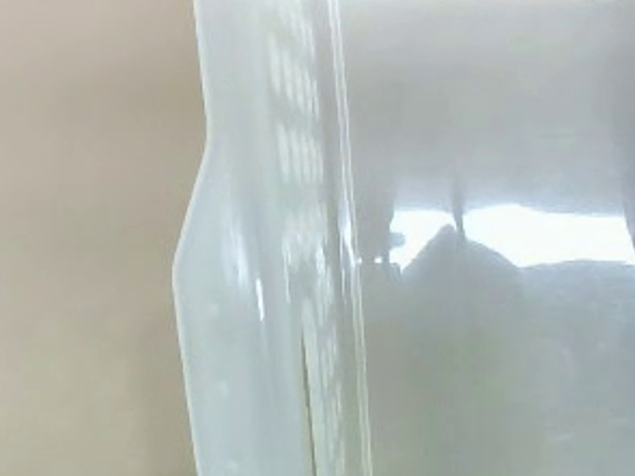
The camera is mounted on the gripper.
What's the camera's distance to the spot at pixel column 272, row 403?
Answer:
9 cm
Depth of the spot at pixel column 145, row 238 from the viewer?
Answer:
18 cm
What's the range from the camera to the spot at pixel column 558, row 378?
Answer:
17 cm
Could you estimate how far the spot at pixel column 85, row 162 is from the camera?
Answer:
18 cm
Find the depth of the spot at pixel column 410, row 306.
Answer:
17 cm
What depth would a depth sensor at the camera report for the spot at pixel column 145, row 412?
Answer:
18 cm
